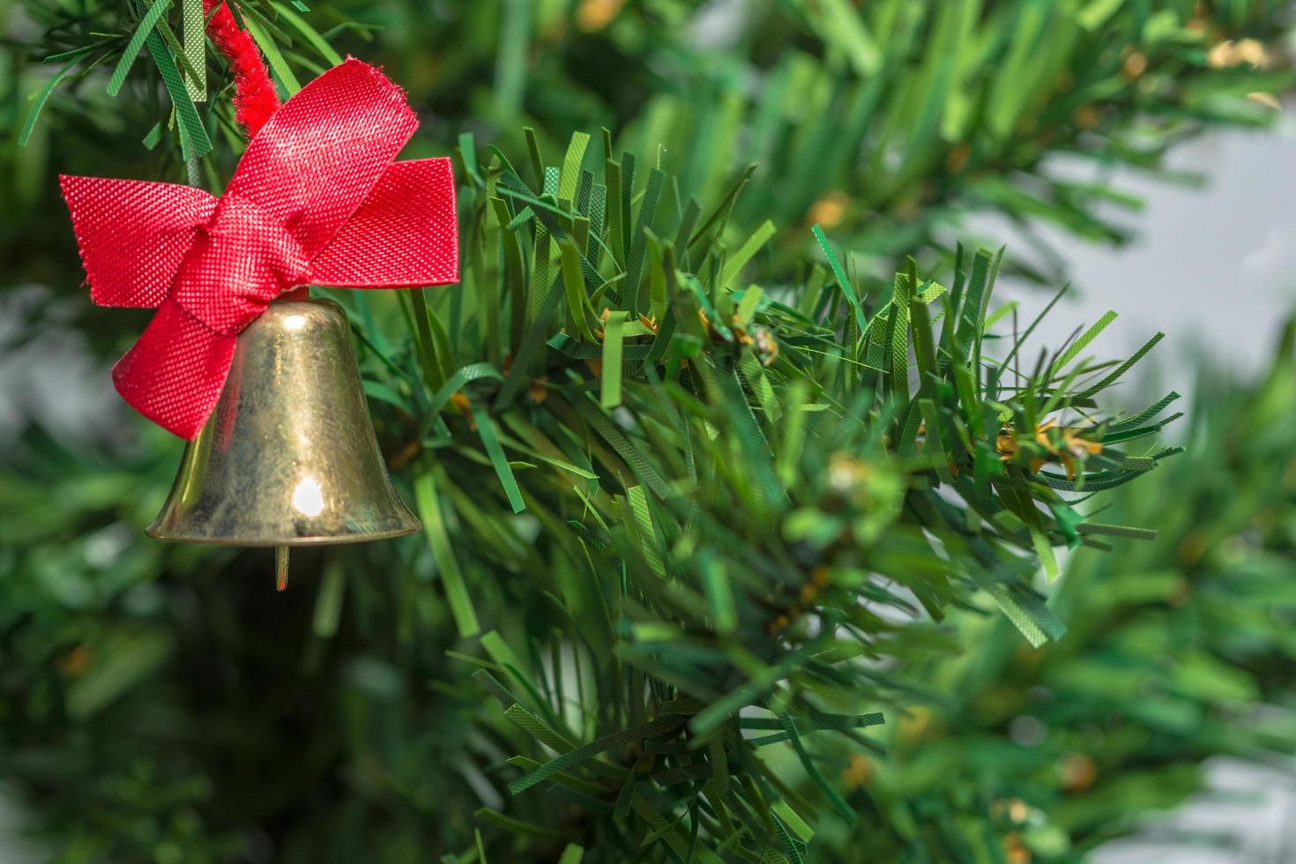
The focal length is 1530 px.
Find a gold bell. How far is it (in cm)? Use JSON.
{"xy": [286, 444], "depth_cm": 14.3}
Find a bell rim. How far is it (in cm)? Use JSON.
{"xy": [284, 540], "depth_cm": 13.8}
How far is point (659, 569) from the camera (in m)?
0.13
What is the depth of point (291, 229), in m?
0.15
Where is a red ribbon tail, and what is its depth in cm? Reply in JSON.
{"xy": [175, 370], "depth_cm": 14.8}
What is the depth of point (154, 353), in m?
0.15
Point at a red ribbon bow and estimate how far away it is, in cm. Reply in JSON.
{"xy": [264, 234], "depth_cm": 14.5}
